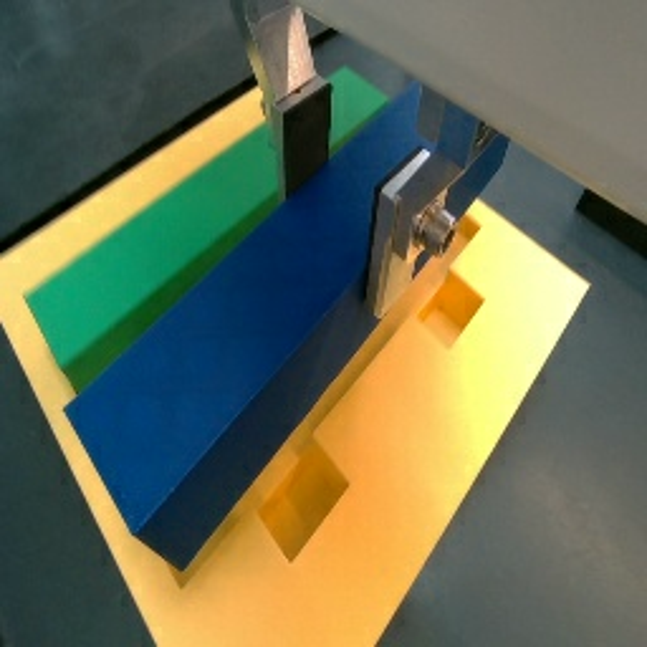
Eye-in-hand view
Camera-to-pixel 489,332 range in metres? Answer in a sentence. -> As far as I can tell, pixel 489,332 is 0.195 m from the camera.
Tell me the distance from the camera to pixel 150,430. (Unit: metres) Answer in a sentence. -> In camera coordinates, pixel 150,430 has a depth of 0.100 m.
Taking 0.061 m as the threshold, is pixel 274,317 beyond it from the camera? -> Yes
